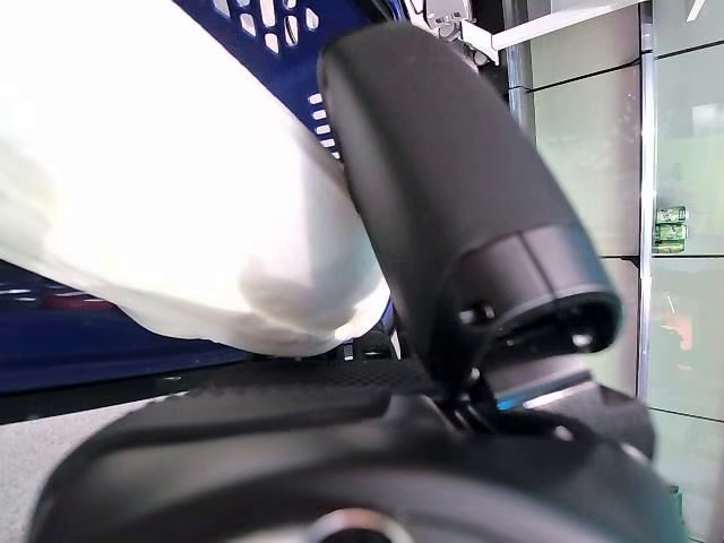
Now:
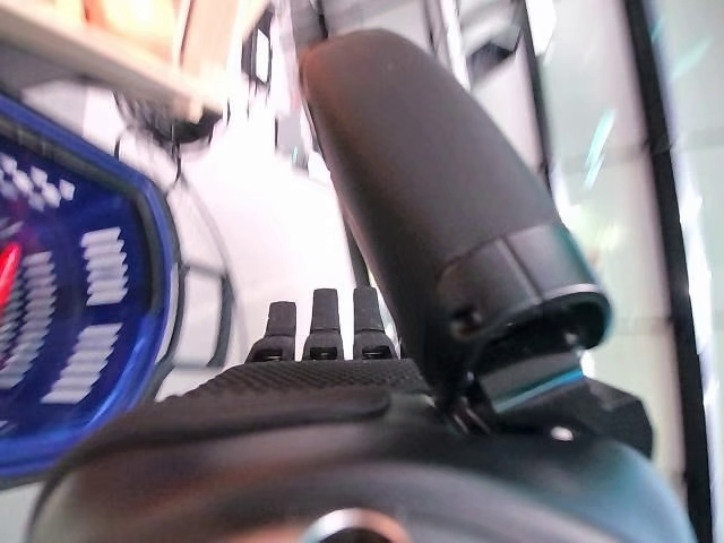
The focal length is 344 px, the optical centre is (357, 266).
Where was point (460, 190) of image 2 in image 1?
moved
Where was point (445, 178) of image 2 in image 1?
moved
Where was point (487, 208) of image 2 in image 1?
moved
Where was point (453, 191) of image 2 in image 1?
moved
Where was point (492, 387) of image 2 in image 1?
on the gripper
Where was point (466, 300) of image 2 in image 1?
on the gripper
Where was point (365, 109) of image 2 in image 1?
moved
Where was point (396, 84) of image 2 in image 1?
moved
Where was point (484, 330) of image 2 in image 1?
on the gripper
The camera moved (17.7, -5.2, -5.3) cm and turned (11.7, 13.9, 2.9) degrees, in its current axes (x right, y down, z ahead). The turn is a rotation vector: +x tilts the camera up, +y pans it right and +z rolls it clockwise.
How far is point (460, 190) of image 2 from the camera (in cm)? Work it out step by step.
In image 1: it moved, so can't triangulate
Depth: about 6.1 cm
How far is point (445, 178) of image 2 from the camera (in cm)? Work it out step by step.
In image 1: it moved, so can't triangulate
Depth: about 6.2 cm
